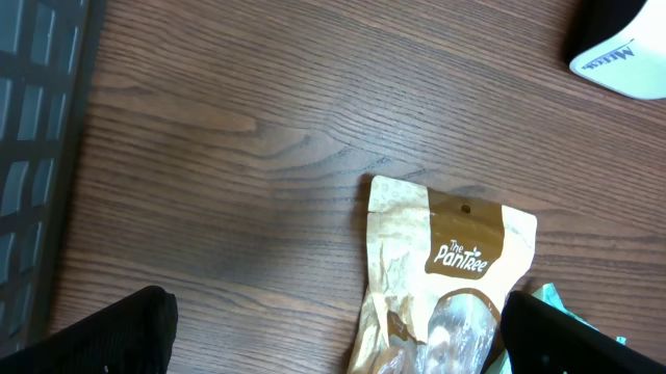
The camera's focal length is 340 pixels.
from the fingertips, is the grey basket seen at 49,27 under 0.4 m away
Yep

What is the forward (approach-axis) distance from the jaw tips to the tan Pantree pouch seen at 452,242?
Roughly 12.4 cm ahead of the tips.

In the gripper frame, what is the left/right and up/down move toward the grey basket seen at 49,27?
The alignment correction needed for the grey basket seen at 49,27 in the end effector's frame is 13.4 cm left and 7.1 cm up.

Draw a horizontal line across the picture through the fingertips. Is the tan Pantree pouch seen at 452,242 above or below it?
In the picture, the tan Pantree pouch seen at 452,242 is above the fingertips.

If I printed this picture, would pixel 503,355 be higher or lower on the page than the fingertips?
Pixel 503,355 is lower in the picture.

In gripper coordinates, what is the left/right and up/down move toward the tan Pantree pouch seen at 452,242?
It's 8.2 cm right and 6.5 cm down in the gripper's frame.

